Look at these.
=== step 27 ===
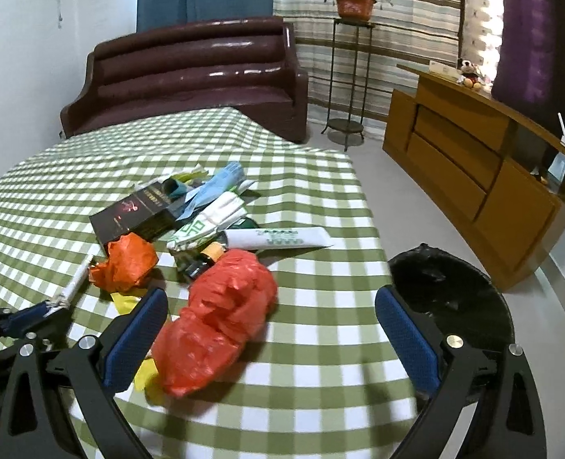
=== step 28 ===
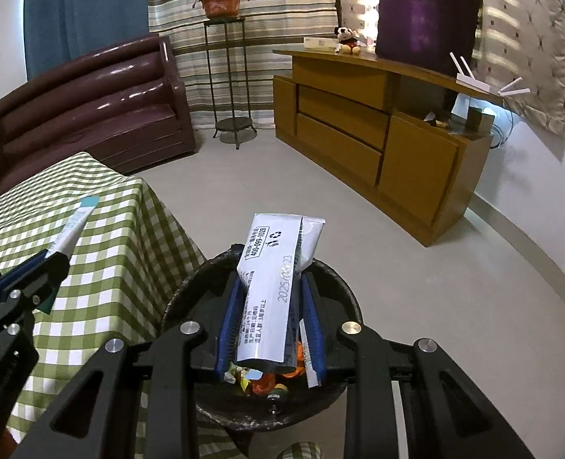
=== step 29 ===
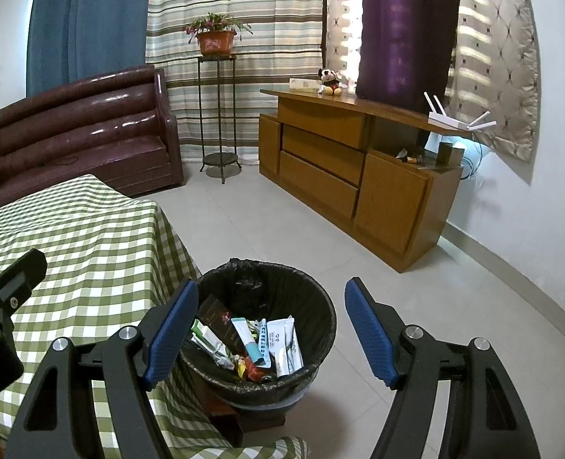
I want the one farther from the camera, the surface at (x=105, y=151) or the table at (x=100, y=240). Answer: surface at (x=105, y=151)
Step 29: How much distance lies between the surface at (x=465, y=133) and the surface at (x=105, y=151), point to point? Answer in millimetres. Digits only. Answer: 2277
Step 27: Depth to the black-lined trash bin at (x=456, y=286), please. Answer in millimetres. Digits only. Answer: 307
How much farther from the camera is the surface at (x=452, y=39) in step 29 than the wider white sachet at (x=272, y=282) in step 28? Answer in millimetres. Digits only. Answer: 677
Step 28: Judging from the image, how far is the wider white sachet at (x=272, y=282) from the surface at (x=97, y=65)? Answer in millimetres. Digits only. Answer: 2353
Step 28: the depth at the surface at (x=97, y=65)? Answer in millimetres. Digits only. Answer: 1314
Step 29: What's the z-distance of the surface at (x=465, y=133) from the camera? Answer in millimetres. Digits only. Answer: 859
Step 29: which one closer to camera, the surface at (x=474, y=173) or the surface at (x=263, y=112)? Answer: surface at (x=474, y=173)
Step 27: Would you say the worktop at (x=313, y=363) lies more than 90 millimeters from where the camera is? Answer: yes
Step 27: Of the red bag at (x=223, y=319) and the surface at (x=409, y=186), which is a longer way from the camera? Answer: surface at (x=409, y=186)
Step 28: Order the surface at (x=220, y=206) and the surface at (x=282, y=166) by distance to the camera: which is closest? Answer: surface at (x=220, y=206)
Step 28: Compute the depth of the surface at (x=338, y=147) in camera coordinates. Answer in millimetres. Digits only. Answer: 1259
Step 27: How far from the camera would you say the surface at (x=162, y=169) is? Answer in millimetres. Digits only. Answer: 304
